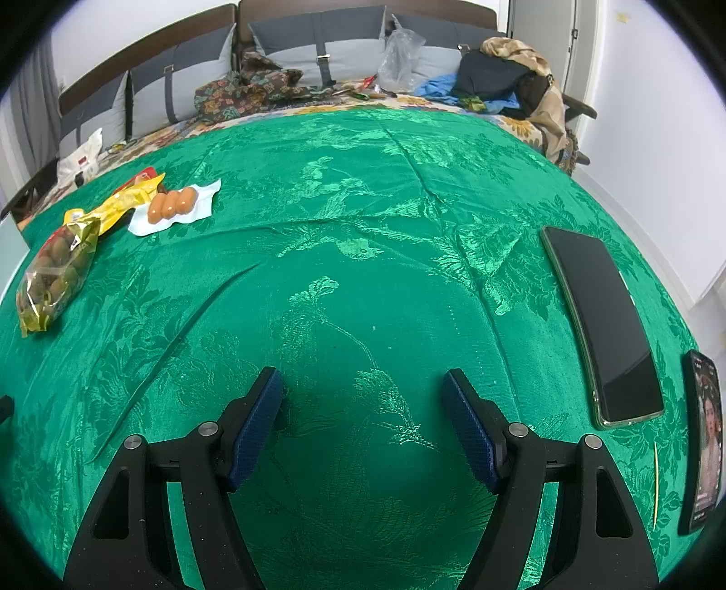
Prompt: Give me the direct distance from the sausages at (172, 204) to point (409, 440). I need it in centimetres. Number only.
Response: 26.0

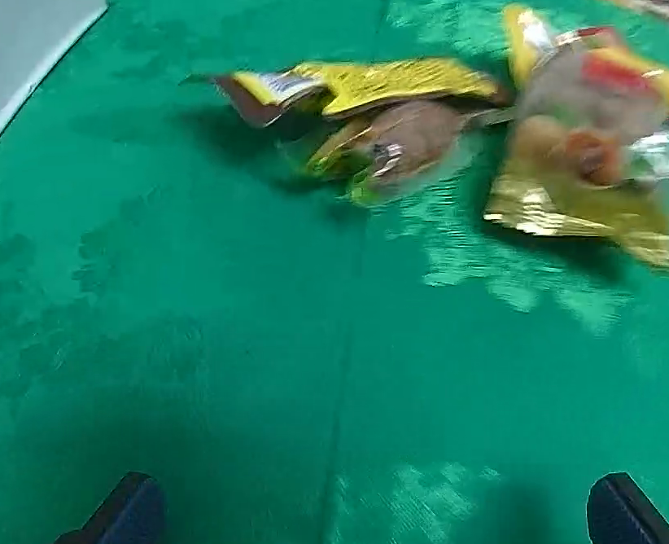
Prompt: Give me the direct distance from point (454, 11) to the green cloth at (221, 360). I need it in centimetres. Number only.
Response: 30.8

